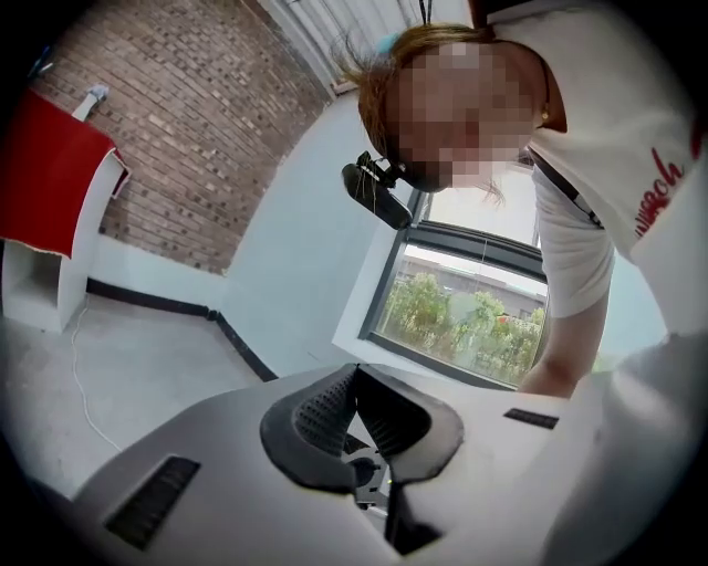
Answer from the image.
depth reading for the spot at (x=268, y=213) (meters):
1.087
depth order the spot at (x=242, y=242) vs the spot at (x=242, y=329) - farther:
spot at (x=242, y=242)
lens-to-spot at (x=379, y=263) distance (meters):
0.803
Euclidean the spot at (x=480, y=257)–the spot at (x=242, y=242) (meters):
1.600
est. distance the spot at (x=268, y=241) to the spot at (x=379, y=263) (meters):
0.722
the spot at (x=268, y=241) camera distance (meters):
0.983
